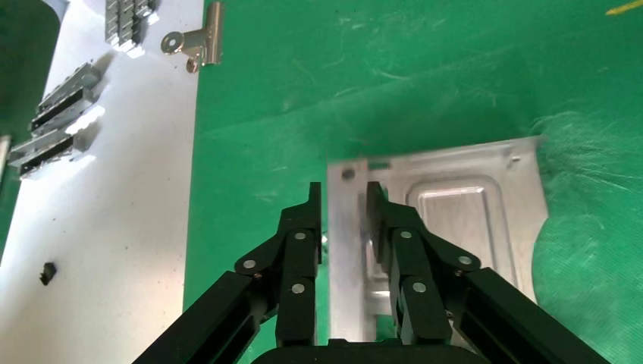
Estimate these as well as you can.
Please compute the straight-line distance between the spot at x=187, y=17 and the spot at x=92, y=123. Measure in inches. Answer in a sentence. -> In the real scene, the spot at x=187, y=17 and the spot at x=92, y=123 are separated by 9 in, point to point.
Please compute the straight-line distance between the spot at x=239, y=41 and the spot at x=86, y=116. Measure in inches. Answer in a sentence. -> In the real scene, the spot at x=239, y=41 and the spot at x=86, y=116 are separated by 15 in, point to point.
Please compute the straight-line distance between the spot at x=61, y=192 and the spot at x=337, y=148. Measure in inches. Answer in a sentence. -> In the real scene, the spot at x=61, y=192 and the spot at x=337, y=148 are separated by 20 in, point to point.
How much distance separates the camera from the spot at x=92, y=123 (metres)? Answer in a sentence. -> The distance between the lens and the spot at x=92, y=123 is 0.50 m.
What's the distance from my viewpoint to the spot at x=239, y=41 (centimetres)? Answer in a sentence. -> From the lens, the spot at x=239, y=41 is about 29 cm away.
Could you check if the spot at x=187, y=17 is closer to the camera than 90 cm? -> yep
